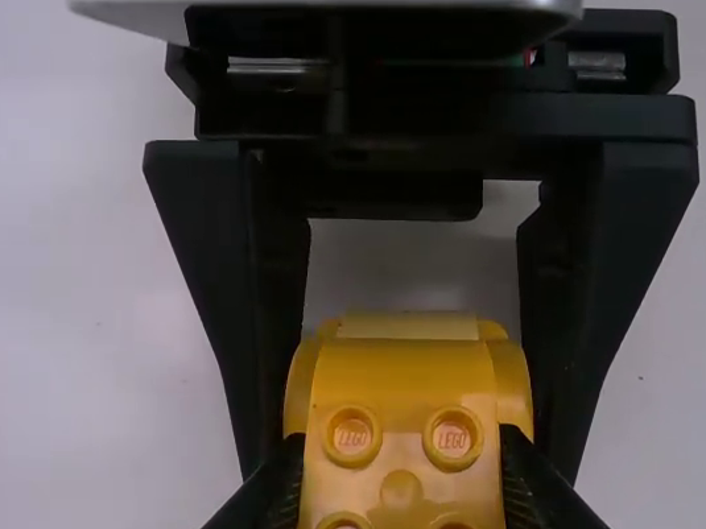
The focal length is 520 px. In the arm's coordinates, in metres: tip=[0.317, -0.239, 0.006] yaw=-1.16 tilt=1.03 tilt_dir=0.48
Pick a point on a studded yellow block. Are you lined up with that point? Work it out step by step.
Studded yellow block: at (401, 399)
Spot straight below the gripper: (401, 458)
Offset right in the picture ~ 0.001 m
Offset up in the picture ~ 0.006 m
Picture right, in the arm's axes = (cos(yaw), sin(yaw)) = (cos(-1.16), sin(-1.16)) = (0.399, -0.917)
Picture up, in the arm's axes = (-sin(yaw), cos(yaw)) = (0.917, 0.399)
Move = offset right * picture right + offset up * picture up = 0.001 * (0.399, -0.917) + 0.006 * (0.917, 0.399) = (0.006, 0.001) m
Target = tip + move = (0.317, -0.239) + (0.006, 0.001) = (0.323, -0.238) m
Length of the move = sqrt(0.006**2 + 0.001**2) = 0.006 m
Lined up (within 0.02 m)? 0.006 < 0.02, so yes
